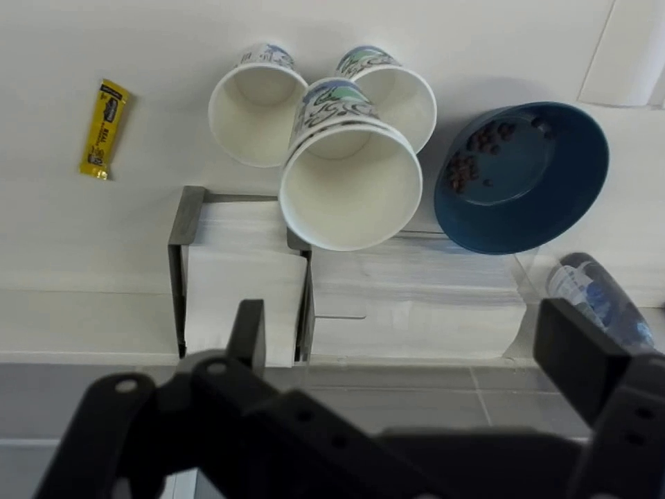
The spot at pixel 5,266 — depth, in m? 0.615 meters
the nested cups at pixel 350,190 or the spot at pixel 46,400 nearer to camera the nested cups at pixel 350,190
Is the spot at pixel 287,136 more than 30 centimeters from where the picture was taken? yes
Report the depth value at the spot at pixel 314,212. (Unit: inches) 14.3 inches
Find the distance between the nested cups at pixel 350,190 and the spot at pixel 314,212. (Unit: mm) 37 millimeters
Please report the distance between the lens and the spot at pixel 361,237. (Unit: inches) 14.3 inches
